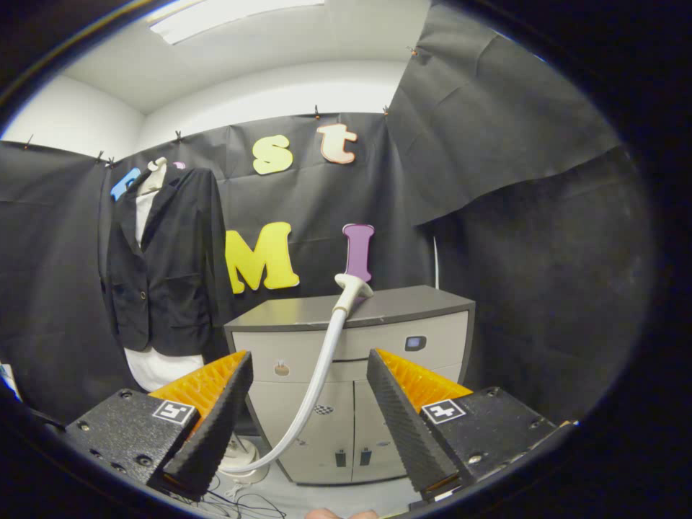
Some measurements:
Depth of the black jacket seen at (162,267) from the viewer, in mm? I'd estimate 472 mm.
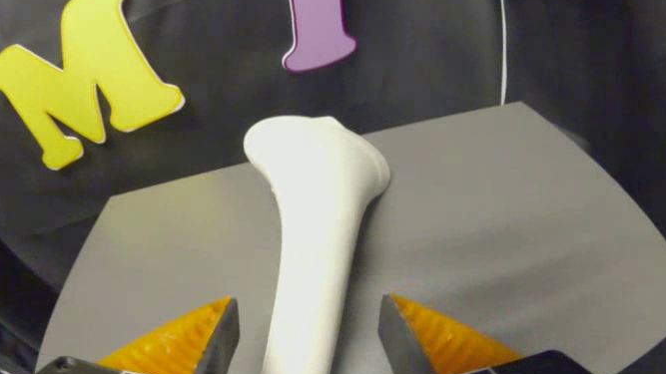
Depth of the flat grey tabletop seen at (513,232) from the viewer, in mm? I'd estimate 194 mm.
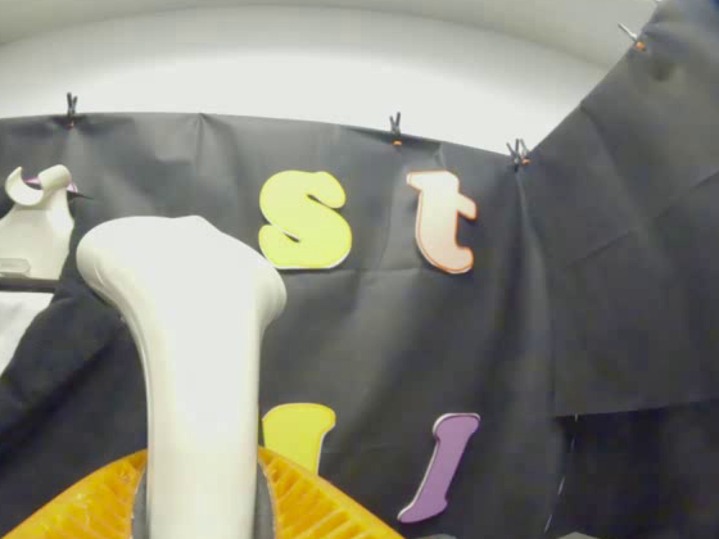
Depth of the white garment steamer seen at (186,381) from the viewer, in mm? I'd estimate 104 mm.
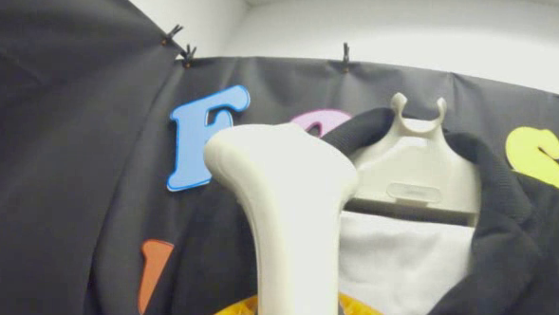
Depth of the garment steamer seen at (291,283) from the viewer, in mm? I'd estimate 105 mm.
